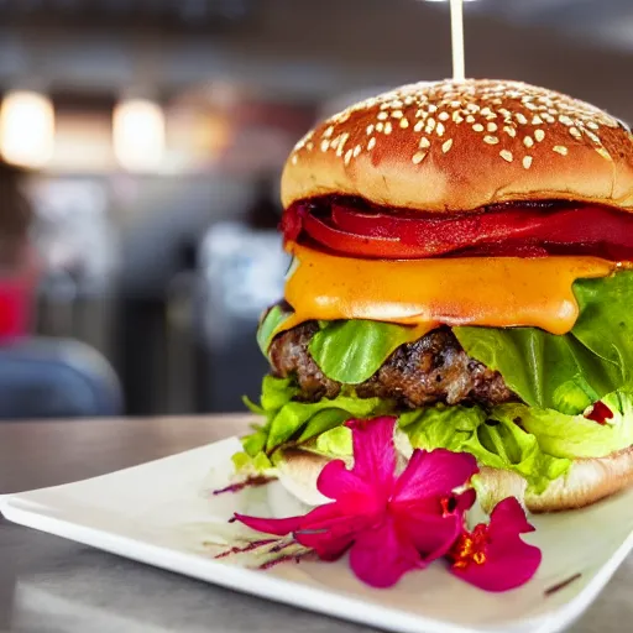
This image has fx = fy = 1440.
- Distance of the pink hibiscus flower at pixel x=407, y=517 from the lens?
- 14.6 inches
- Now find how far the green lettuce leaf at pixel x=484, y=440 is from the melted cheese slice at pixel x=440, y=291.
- 1.7 inches
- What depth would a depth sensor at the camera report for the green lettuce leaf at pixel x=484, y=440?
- 16.0 inches
